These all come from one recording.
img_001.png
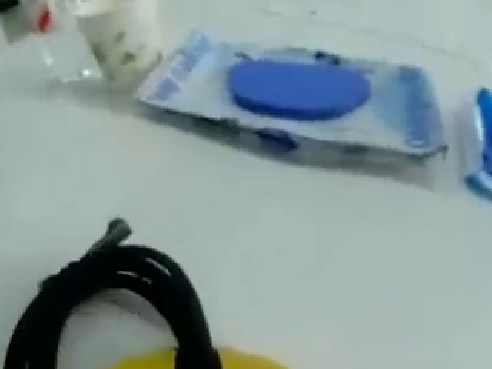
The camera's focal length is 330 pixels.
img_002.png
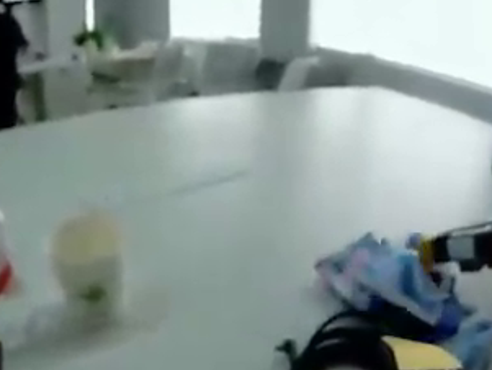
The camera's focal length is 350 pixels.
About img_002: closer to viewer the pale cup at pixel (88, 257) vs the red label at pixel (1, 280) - the red label
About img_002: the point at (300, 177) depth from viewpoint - 0.617 meters
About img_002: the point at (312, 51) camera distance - 2.832 meters
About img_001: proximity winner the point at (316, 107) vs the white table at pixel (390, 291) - the white table at pixel (390, 291)
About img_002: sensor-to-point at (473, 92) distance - 1.891 meters
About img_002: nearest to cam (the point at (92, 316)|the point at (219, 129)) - the point at (92, 316)
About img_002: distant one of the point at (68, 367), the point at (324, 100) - the point at (324, 100)
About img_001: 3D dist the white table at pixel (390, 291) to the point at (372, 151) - 0.082 meters
